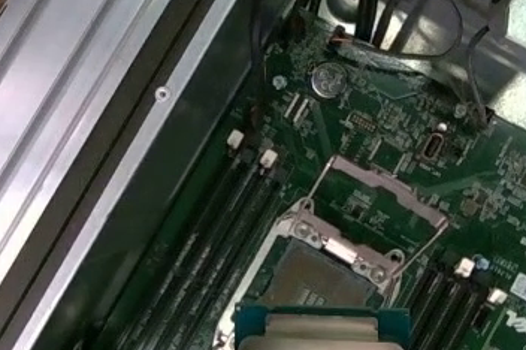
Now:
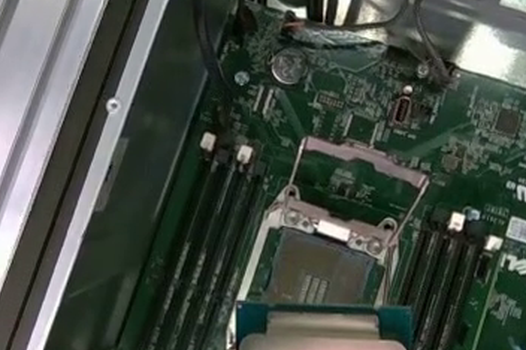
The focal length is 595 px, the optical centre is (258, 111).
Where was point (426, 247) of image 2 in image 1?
[429, 286]
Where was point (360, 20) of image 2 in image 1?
[407, 48]
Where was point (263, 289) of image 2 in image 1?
[260, 294]
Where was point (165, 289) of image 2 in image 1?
[162, 274]
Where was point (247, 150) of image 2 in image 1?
[271, 155]
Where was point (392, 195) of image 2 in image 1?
[404, 227]
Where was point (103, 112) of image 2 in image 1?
[151, 98]
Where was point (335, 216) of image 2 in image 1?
[345, 237]
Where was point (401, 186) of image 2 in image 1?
[415, 220]
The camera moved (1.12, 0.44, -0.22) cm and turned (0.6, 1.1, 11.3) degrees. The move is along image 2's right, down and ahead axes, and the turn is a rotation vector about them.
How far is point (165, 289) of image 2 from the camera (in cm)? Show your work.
Same point in image 1: (162, 274)
Lens distortion: small
With the camera's turn undone = (162, 274) rotated by (-0.6, -1.1, -11.3) degrees = (185, 298)
Shift in x = 185 − 165 = 20 px
Pixels from centre = 185 − 258 = -73 px
Depth = (focal length × move right − pixels from centre × move ahead) ÷ shift = (595 × 1.12 − (-73) × (-0.22)) ÷ 20 = (666.4 − 16.06) ÷ 20 = 650.34 ÷ 20 = 32.5 cm
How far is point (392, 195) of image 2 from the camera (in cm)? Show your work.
Same point in image 1: (404, 227)
Lens distortion: small
With the camera's turn undone = (404, 227) rotated by (-0.6, -1.1, -11.3) degrees = (413, 203)
Shift in x = 413 − 392 = 21 px
Pixels from centre = 413 − 258 = 155 px
Depth = (focal length × move right − pixels from centre × move ahead) ÷ shift = (595 × 1.12 − 155 × (-0.22)) ÷ 21 = (666.4 − (-34.1)) ÷ 21 = 700.5 ÷ 21 = 33.4 cm
